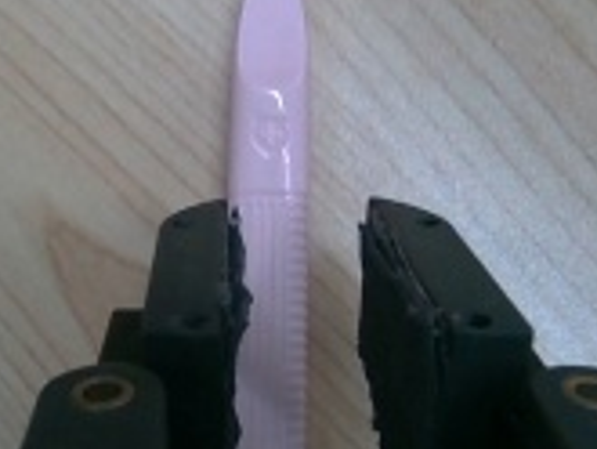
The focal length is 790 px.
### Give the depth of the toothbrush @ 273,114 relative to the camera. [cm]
About 12.9 cm.

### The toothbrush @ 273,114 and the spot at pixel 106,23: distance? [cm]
About 3.3 cm.

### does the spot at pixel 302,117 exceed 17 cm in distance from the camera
No.

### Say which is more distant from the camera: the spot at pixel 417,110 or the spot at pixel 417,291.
The spot at pixel 417,110.

